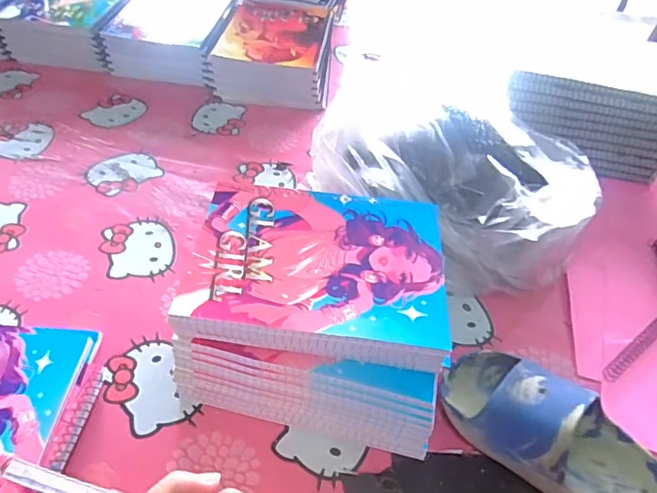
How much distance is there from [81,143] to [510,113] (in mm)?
543

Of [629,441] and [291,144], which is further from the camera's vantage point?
[291,144]

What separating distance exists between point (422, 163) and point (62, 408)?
1.220 feet

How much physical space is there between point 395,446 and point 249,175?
1.185ft

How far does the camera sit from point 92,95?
0.718m

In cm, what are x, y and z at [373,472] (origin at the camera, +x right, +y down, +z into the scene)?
(3.3, 16.8, 40.2)

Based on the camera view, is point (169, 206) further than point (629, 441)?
Yes

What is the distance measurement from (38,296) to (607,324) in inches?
21.26

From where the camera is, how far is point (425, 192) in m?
0.502

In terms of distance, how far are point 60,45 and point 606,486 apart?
32.85 inches

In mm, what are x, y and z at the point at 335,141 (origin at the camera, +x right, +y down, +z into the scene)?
(6, -104, 508)

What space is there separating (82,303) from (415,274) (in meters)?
0.309

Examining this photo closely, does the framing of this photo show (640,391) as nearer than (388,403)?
No

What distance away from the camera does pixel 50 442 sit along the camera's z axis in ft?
1.240

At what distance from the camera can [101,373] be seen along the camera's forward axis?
1.404ft

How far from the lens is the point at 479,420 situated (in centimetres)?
40.8

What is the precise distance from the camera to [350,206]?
0.456 metres

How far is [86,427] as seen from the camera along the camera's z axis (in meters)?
0.399

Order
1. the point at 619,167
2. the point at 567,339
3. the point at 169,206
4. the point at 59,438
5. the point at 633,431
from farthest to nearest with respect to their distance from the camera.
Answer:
the point at 619,167 > the point at 169,206 > the point at 567,339 > the point at 633,431 > the point at 59,438

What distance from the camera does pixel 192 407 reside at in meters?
0.425

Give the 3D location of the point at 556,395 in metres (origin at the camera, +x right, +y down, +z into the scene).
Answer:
(0.168, 0.109, 0.401)

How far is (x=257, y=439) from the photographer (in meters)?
0.409

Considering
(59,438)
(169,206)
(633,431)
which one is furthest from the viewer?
(169,206)
